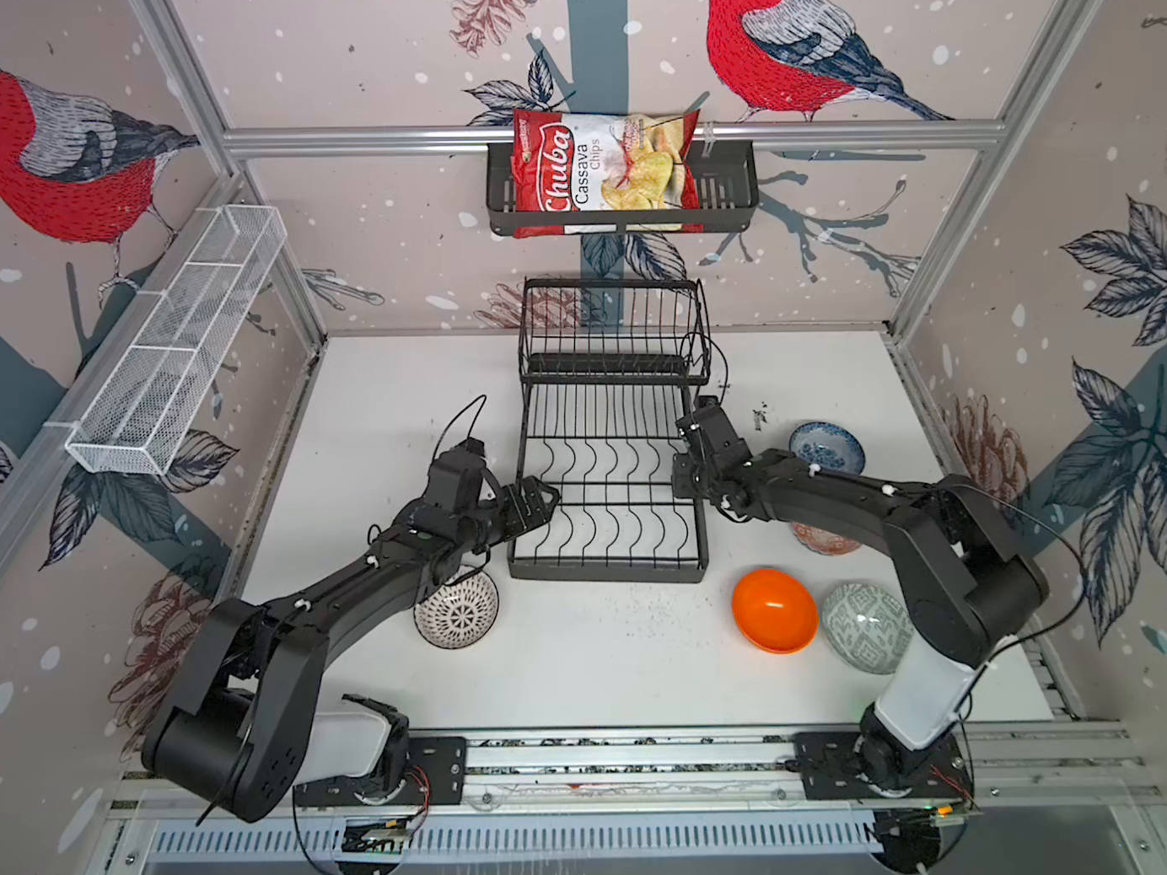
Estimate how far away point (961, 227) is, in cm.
107.6
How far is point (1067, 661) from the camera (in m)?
0.867
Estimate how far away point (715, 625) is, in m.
0.865
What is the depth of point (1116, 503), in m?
0.778
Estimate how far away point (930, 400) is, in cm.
119.4
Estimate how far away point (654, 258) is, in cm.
118.6
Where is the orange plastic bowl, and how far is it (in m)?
(773, 610), 0.863 m
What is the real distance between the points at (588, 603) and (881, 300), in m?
0.855
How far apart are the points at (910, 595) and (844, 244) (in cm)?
81.6
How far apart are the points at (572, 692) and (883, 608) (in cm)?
43.7
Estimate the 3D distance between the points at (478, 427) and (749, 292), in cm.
67.4
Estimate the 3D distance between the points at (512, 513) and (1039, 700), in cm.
73.2
